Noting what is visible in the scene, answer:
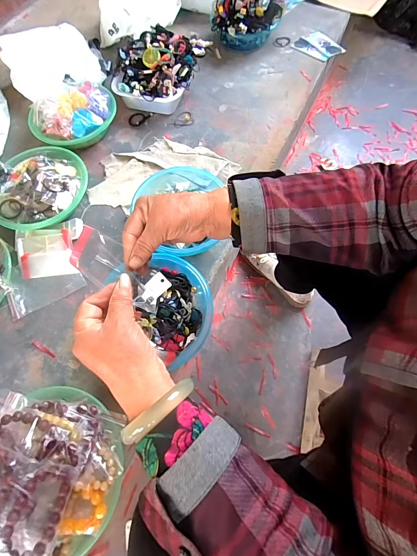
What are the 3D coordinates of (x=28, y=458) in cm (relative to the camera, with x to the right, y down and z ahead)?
(-24.0, 23.5, 39.8)

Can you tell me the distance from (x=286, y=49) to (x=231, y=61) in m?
0.19

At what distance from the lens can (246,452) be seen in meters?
0.27

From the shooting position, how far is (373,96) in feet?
3.65

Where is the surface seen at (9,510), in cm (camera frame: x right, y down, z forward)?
(-24.7, 28.2, 37.6)

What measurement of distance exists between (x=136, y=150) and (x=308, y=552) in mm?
835

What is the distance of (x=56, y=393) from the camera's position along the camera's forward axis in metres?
0.52

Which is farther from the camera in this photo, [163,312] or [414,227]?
[163,312]

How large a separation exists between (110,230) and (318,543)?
63.2cm

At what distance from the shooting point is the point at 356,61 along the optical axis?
1.18 metres

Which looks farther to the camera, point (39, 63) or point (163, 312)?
point (39, 63)

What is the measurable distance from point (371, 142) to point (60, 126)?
3.392 feet

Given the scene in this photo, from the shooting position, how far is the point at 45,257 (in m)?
0.64

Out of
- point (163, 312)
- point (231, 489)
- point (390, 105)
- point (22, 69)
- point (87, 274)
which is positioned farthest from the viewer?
point (390, 105)

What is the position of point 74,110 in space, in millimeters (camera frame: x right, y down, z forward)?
(-361, -452, 707)

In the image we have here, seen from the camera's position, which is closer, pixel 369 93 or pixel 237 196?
pixel 237 196

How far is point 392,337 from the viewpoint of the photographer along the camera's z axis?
0.886 ft

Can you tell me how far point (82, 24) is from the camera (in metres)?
1.07

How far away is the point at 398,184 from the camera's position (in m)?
0.30

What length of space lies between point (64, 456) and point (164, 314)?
0.26 m

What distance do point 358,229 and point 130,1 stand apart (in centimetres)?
111.9

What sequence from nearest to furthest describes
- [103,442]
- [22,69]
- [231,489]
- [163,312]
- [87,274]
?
[231,489], [103,442], [163,312], [87,274], [22,69]

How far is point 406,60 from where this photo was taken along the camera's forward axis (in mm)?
1173
